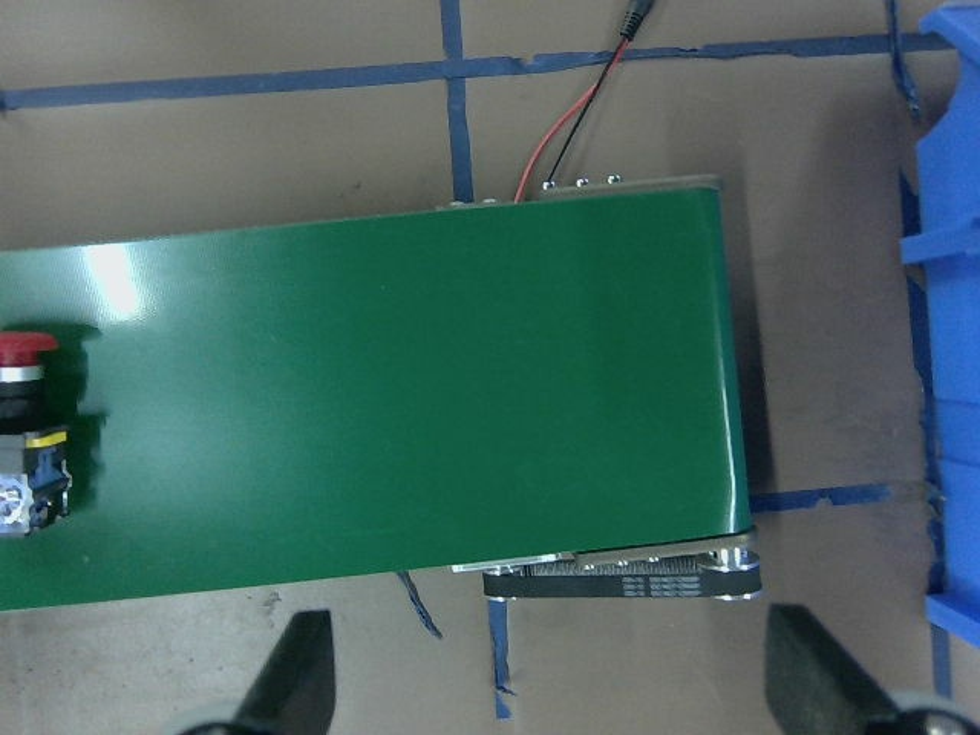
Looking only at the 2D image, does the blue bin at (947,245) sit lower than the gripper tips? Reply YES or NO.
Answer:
NO
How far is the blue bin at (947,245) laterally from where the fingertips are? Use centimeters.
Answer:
right: 20.4 cm
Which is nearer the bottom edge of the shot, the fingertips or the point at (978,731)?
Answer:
the point at (978,731)
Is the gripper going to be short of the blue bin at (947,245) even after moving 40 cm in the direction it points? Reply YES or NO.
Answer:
NO
